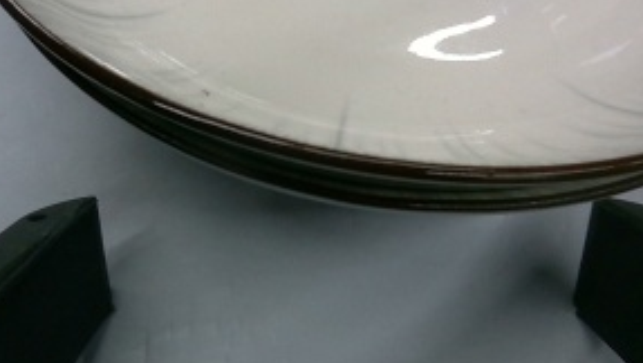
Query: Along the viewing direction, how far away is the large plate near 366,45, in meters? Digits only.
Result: 0.104
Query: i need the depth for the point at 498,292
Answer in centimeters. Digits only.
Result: 9.8
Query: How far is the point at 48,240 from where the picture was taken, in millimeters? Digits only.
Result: 66
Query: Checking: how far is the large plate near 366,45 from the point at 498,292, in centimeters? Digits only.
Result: 5.7
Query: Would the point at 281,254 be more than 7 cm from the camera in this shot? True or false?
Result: true
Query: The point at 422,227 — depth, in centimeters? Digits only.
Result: 10.3
